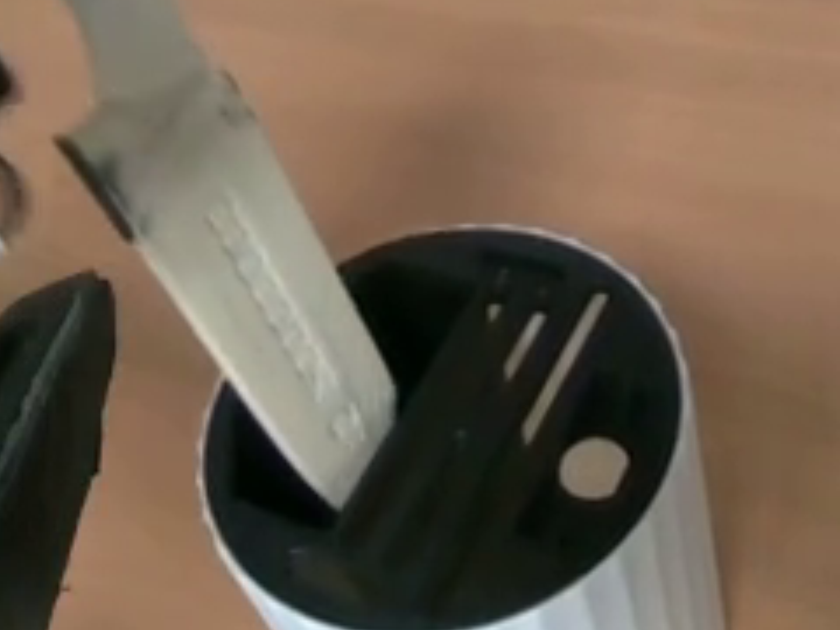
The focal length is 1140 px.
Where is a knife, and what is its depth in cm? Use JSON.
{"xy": [229, 257], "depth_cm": 29.7}
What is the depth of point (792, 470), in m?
0.533
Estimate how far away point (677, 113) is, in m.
0.717
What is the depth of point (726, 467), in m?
0.540
